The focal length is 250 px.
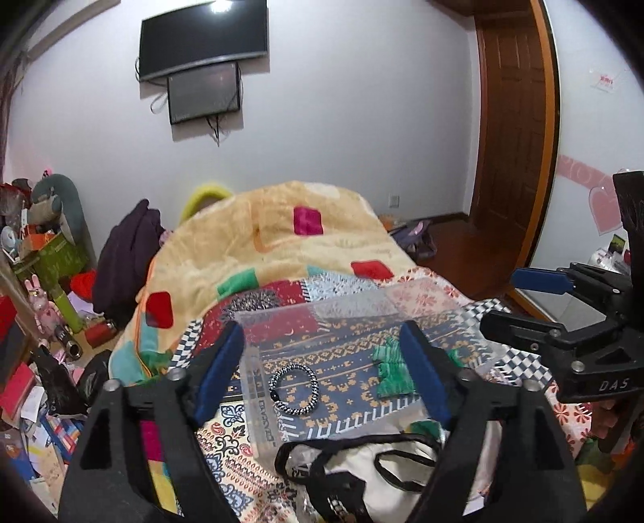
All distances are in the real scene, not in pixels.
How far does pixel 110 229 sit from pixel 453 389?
1783 millimetres

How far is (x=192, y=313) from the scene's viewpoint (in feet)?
1.665

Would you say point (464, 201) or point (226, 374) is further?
point (464, 201)

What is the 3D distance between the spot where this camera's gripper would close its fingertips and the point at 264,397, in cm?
16.7

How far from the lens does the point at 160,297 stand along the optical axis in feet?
1.643

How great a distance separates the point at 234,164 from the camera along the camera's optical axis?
1290 mm

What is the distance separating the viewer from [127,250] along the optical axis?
0.575 metres

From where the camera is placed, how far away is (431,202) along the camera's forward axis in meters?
1.927

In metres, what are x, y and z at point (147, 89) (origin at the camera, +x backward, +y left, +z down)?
(-0.859, 0.974, -0.944)

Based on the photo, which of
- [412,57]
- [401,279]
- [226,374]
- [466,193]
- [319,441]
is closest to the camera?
[226,374]

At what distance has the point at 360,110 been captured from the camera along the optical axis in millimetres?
1356

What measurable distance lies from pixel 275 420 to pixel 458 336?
0.899 feet

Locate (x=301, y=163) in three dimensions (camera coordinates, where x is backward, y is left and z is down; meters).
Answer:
(-1.426, 0.128, -0.588)

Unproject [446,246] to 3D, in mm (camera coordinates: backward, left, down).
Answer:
(-1712, -944, -100)

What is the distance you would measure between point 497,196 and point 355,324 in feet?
6.663

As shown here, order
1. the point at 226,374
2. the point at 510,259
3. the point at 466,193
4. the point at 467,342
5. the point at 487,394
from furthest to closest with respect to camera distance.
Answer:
1. the point at 466,193
2. the point at 510,259
3. the point at 467,342
4. the point at 226,374
5. the point at 487,394

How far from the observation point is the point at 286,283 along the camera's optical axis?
471 millimetres

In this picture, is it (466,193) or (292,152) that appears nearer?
(292,152)

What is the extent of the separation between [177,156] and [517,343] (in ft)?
5.015

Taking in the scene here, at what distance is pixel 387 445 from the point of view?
0.150 m

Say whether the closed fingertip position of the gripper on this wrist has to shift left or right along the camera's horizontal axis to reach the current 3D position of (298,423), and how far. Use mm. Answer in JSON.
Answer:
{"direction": "left", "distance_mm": 25}

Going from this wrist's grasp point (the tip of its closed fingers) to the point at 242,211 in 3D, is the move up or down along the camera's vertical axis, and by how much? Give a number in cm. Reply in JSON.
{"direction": "up", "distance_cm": 16.9}

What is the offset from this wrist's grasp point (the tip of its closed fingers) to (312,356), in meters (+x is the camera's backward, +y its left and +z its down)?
(-0.165, 0.013, 0.087)

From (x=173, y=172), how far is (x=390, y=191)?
1.474 metres

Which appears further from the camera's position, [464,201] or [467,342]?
[464,201]

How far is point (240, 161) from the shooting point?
1292 millimetres

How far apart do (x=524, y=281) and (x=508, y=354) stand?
0.201 m
